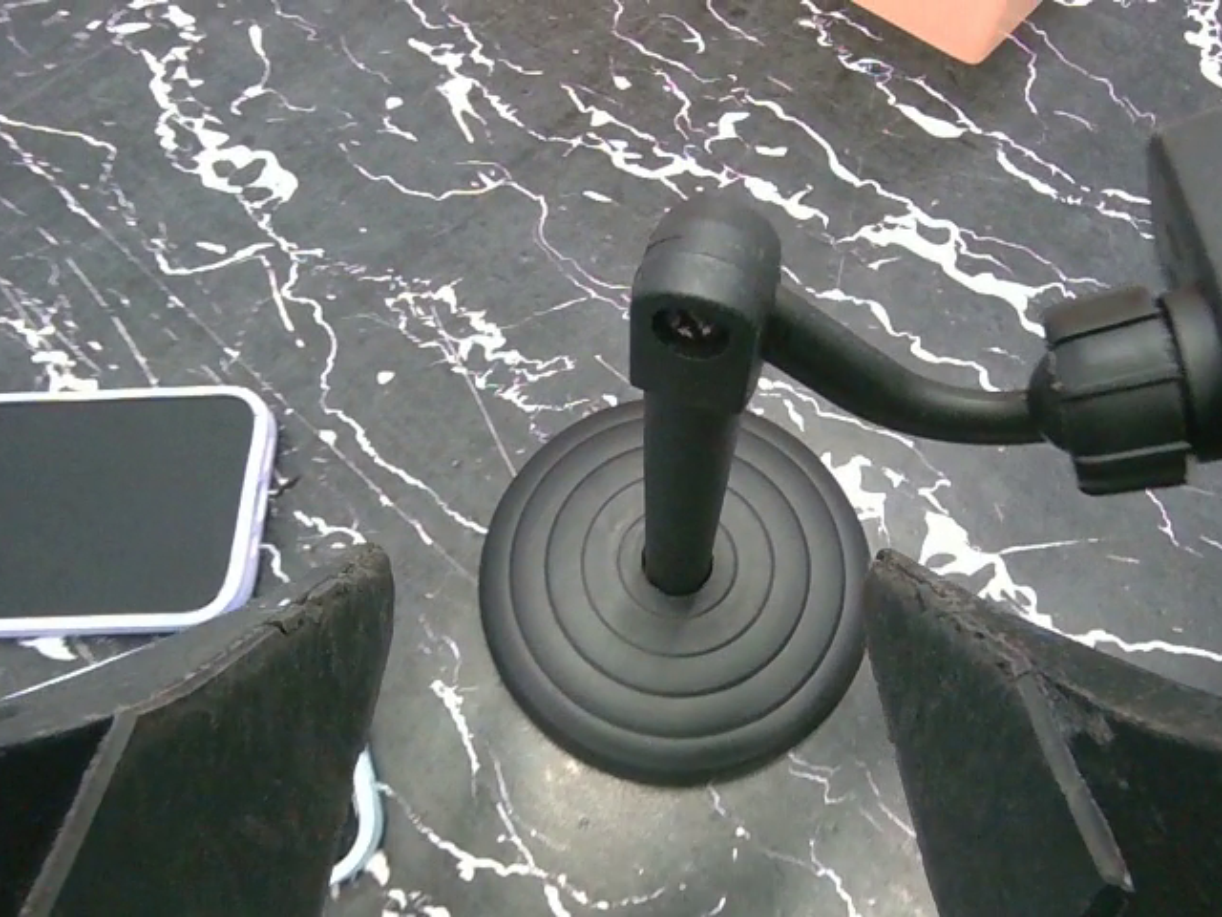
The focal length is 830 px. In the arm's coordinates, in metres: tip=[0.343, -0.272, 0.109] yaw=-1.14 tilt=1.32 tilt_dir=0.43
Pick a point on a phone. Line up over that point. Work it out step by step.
Phone: at (56, 514)
Going straight down, the gripper lands at: (632, 665)
Error right in the picture ≈ -0.171 m
Error up in the picture ≈ 0.044 m
Picture right, in the arm's axes = (cos(yaw), sin(yaw)) = (cos(-1.14), sin(-1.14)) = (0.418, -0.909)
Picture up, in the arm's axes = (-sin(yaw), cos(yaw)) = (0.909, 0.418)
Move = error right × picture right + error up × picture up = -0.171 × (0.418, -0.909) + 0.044 × (0.909, 0.418) = (-0.031, 0.174) m
New position = tip + move = (0.343, -0.272) + (-0.031, 0.174) = (0.312, -0.098) m
Distance to move = √((-0.031)² + 0.174²) = 0.177 m
Already lined up (within 0.02 m)? 0.177 ≥ 0.02, so no
